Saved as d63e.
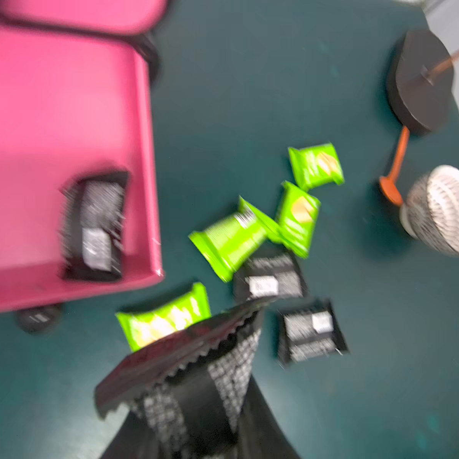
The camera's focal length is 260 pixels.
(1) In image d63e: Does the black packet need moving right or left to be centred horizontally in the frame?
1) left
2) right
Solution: 2)
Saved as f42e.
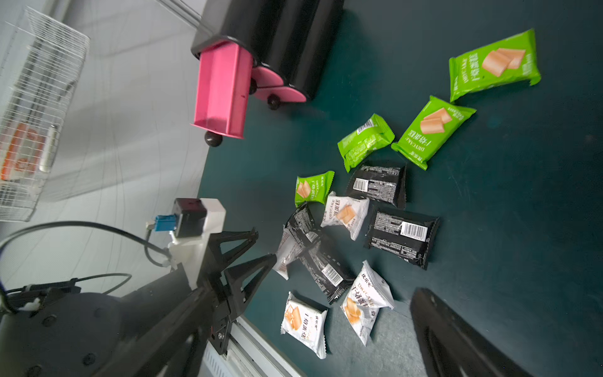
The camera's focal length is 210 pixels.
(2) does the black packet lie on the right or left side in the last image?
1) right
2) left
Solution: 1)
